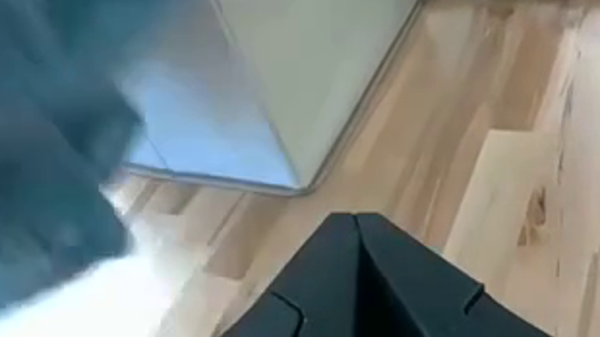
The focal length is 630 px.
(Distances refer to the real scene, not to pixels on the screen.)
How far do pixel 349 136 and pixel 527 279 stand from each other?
0.673ft

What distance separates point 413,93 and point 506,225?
0.568 ft

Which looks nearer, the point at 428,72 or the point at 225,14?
the point at 225,14

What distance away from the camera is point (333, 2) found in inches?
19.99

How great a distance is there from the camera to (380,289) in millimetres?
82

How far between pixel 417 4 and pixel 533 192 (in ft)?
0.967

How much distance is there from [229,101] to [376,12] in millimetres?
201

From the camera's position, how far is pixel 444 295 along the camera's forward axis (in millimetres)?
74

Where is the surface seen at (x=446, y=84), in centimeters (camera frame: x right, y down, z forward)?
(12.9, -7.5, 54.9)

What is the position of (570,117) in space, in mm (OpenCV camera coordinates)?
(206, -39, 473)

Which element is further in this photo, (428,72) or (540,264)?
(428,72)

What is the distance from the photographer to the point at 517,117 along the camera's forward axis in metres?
0.492

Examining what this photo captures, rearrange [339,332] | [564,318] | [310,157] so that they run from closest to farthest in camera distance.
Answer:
1. [339,332]
2. [564,318]
3. [310,157]

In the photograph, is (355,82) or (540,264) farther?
(355,82)

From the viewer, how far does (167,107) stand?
19.17 inches

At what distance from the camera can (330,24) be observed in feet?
1.668

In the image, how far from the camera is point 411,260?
0.085 m

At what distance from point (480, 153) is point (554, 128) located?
0.058 m

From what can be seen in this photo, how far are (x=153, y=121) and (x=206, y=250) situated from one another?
114 millimetres

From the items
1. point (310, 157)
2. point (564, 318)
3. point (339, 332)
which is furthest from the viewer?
point (310, 157)

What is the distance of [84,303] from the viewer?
499 mm

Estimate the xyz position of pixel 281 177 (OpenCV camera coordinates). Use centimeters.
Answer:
(-1.4, 0.6, 49.8)

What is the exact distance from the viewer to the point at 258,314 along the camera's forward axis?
0.224 feet
